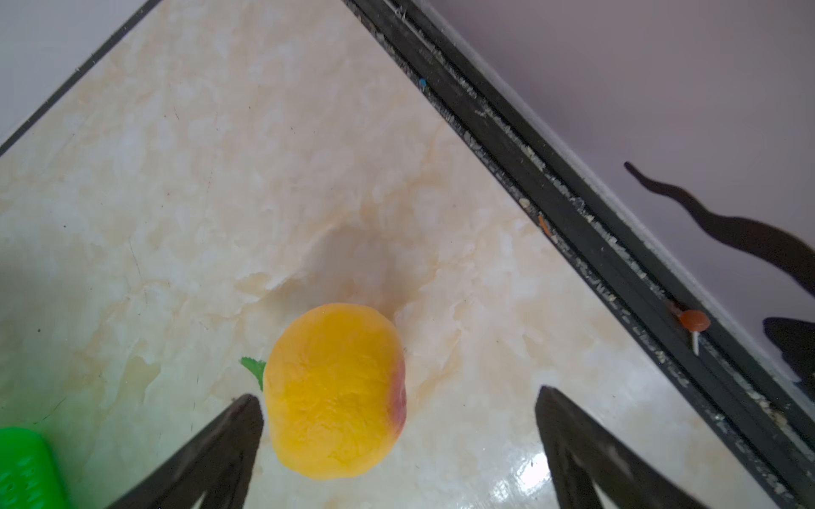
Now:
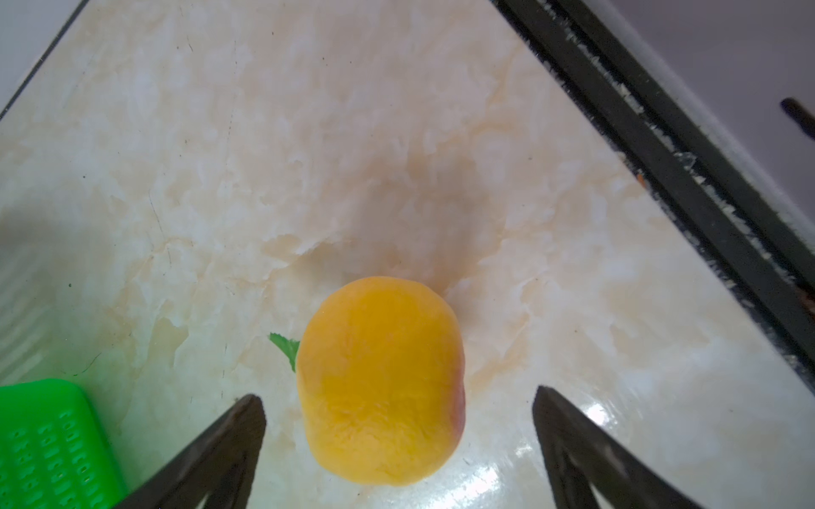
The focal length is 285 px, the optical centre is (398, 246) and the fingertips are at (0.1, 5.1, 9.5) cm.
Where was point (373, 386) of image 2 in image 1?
[326, 386]
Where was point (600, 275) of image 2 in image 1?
[512, 294]
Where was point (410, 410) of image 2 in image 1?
[354, 403]
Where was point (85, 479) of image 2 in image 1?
out of view
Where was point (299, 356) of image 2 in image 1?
[266, 371]
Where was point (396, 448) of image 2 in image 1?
[343, 436]
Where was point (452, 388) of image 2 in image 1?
[390, 387]
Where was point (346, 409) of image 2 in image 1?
[303, 407]
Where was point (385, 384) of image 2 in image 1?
[334, 384]
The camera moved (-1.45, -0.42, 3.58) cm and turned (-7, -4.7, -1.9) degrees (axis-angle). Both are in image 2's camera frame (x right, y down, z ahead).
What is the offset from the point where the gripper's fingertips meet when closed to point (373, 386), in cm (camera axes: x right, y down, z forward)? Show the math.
Match in image 1: (326, 386)
Lens distortion: small
Corrected for the turn = (326, 386) rotated by (7, 4.7, 1.9) degrees = (350, 341)
Disparity in y = 341 - 386 = -45 px
Pixels from centre = 341 - 246 = 95 px
Depth = (focal length · move down - pixels from centre · move ahead) / disparity = (285 · (-0.42) - 95 · 3.58) / (-45) = (-119.7 - 340.1) / (-45) = -459.8 / (-45) = 10.2 cm
Right of the camera ≈ -0.9 cm
Down from the camera ≈ 4.7 cm
From the fingertips = (right, down, depth) - fingertips = (-0.9, 4.7, 10.2) - (0.1, 5.1, 9.5) = (-1.0, -0.4, 0.7) cm
Would closing now pinch that exact spot? maybe
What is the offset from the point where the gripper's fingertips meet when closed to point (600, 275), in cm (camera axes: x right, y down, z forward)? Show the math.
Match in image 1: (512, 294)
Lens distortion: small
Corrected for the turn = (512, 294) rotated by (7, 4.7, 1.9) degrees = (537, 264)
Disparity in x = 537 - 600 = -63 px
Pixels from centre = 537 - 398 = 139 px
Depth = (focal length · move right - pixels from centre · move ahead) / disparity = (285 · (-1.45) - 139 · 3.58) / (-63) = (-413.25 - 497.62) / (-63) = -910.87 / (-63) = 14.5 cm
Right of the camera = (x - centre x) · depth / focal length = (600 - 398) · 14.5 / 285 = 10.3 cm
Down from the camera = (y - centre y) · depth / focal length = (275 - 246) · 14.5 / 285 = 1.5 cm
From the fingertips = (right, down, depth) - fingertips = (10.3, 1.5, 14.5) - (0.1, 5.1, 9.5) = (10.2, -3.6, 5.0) cm
Would closing now pinch that exact spot? no
